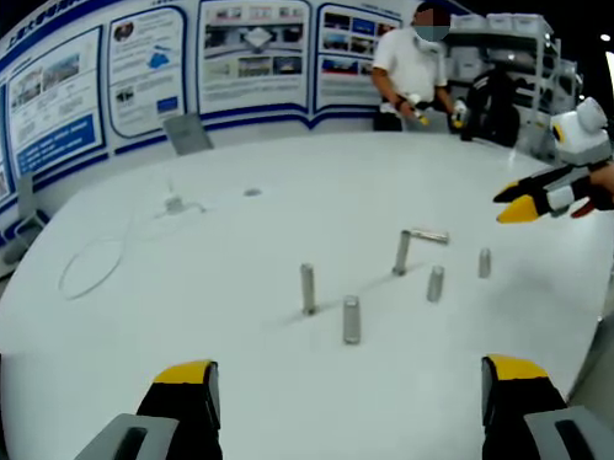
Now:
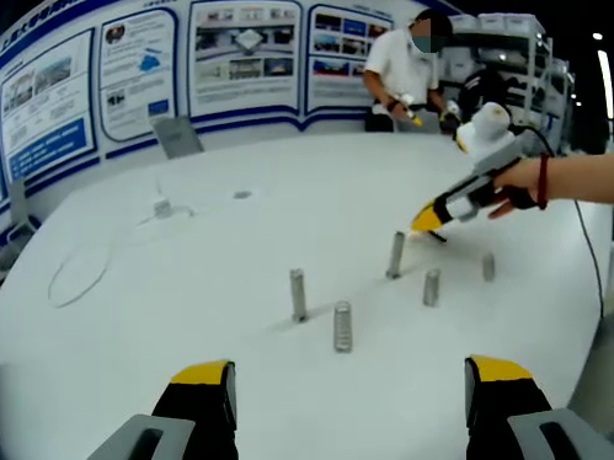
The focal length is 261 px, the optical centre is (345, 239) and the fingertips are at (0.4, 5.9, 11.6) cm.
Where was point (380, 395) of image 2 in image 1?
[387, 387]
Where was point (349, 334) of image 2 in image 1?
[358, 327]
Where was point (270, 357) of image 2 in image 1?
[279, 349]
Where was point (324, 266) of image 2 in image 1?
[331, 261]
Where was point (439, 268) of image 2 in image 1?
[443, 266]
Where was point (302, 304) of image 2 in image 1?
[311, 298]
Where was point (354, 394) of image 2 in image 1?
[362, 385]
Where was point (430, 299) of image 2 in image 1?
[433, 295]
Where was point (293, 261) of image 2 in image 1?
[301, 256]
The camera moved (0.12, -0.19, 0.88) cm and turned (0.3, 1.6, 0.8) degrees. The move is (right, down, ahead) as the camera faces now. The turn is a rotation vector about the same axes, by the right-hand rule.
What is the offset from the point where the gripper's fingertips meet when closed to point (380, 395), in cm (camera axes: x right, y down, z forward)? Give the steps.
Match in image 1: (387, 387)
Lens distortion: too large to triangulate
Depth: about 18.1 cm
Right of the camera: about 2.9 cm
Down from the camera: about 12.5 cm
Offset = (right, down, depth) - fingertips = (2.9, 12.5, 18.1) - (0.4, 5.9, 11.6) = (2.5, 6.6, 6.5) cm
Is that point where the fingertips would close? no
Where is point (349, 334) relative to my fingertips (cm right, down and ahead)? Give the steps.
Match in image 1: (358, 327)
Lens distortion: small
Corrected for the turn = (358, 327) rotated by (-0.3, -1.6, -0.8) degrees = (352, 328)
Parallax in y = 328 - 334 = -6 px, too small to triangulate
Depth: about 23.4 cm
Right of the camera: about 0.4 cm
Down from the camera: about 8.9 cm
Offset = (right, down, depth) - fingertips = (0.4, 8.9, 23.4) - (0.4, 5.9, 11.6) = (0.0, 3.0, 11.8) cm
Is that point where the fingertips would close? no
